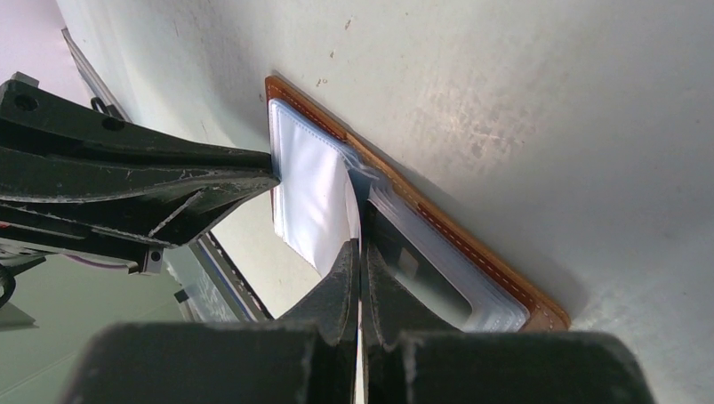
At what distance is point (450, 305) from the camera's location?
4.97 inches

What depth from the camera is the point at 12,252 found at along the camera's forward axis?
8.53 inches

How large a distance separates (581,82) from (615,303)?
0.057 m

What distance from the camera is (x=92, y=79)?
24.18 inches

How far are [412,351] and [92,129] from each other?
0.203 metres

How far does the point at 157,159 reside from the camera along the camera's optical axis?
19.0 centimetres

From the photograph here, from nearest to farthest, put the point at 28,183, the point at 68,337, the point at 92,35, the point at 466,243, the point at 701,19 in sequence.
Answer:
the point at 701,19 < the point at 466,243 < the point at 28,183 < the point at 92,35 < the point at 68,337

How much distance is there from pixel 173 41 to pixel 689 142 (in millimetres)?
291

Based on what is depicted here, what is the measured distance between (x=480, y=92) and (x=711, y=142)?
50mm

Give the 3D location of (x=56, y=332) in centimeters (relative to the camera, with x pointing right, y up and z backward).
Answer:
(-106.7, -46.3, -136.5)

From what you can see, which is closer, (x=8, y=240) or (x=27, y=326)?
(x=8, y=240)

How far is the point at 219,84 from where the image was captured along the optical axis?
23.7 centimetres

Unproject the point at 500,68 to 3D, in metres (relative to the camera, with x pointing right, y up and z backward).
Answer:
(0.036, 0.033, -0.095)

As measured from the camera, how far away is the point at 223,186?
198 mm

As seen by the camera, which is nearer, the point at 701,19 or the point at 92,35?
the point at 701,19

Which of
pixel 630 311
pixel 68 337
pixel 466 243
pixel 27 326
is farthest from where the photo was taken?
pixel 68 337

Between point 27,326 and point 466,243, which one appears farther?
point 27,326

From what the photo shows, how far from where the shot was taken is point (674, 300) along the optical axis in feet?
0.280

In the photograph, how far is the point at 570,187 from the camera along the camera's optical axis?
0.094m

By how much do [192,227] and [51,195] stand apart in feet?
0.231

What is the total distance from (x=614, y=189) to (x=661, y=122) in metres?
0.018

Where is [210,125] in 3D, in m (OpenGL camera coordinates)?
(-0.107, 0.056, -0.282)

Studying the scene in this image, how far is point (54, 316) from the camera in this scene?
1328mm
